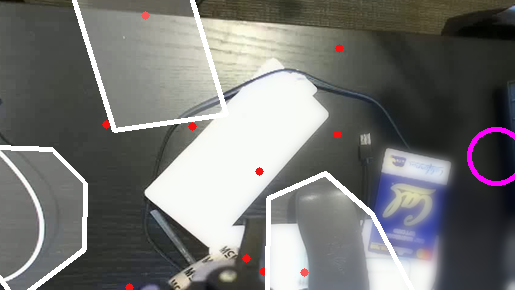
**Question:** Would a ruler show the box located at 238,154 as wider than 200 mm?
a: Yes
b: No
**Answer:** b

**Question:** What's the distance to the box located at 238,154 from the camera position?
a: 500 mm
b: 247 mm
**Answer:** a

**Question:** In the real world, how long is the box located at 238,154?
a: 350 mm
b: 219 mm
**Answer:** b

